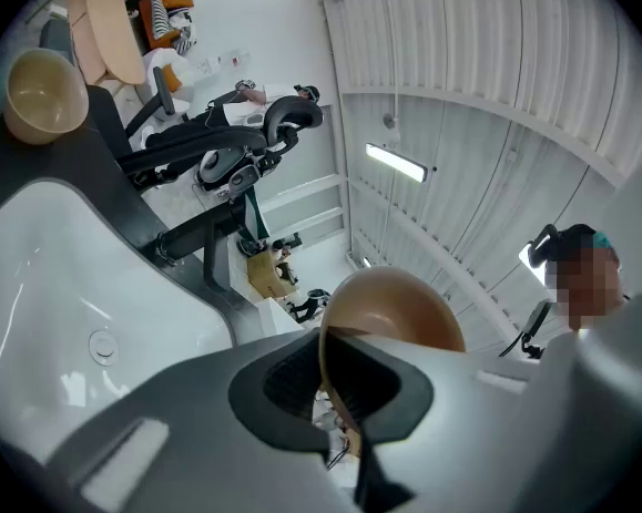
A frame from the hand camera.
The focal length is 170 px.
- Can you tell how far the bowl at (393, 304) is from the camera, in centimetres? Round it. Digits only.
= 14
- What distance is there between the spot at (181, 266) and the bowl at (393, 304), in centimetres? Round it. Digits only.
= 37
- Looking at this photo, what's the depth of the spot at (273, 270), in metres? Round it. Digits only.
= 2.75
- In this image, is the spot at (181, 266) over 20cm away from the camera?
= Yes
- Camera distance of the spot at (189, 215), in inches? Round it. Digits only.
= 62
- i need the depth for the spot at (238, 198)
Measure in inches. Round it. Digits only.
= 10
